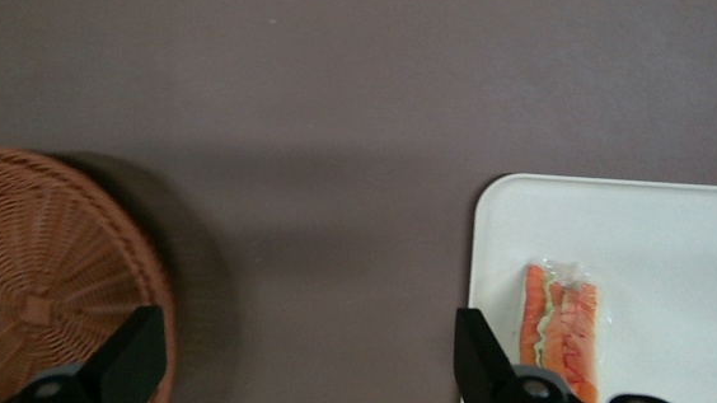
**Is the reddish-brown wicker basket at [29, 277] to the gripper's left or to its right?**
left

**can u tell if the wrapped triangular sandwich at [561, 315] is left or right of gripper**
right

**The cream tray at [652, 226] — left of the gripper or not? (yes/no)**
no

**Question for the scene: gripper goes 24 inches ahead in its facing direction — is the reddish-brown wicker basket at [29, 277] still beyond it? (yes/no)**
no

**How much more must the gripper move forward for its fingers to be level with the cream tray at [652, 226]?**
7.6 inches

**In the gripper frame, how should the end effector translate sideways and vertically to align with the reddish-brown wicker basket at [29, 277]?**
left: 10.5 inches; down: 3.8 inches

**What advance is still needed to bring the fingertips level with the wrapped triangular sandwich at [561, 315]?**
6.2 inches

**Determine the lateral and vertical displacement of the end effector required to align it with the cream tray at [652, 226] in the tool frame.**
right: 9.3 inches; down: 1.3 inches

